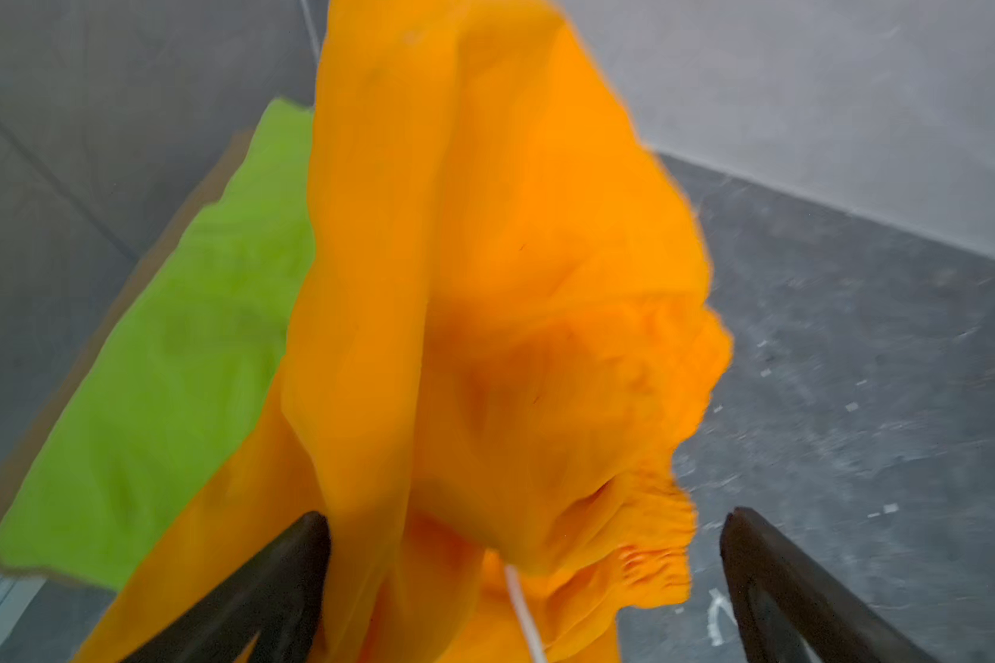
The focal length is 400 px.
How big is the sideways gap from the hand to the lime green shorts @ (160, 375), and which way, in cm? Spell it out. Left by sixteen centimetres.
If the gripper moves 20 centimetres in the direction it points, is it still short of the lime green shorts @ (160, 375), or not? Reply YES or NO. NO.
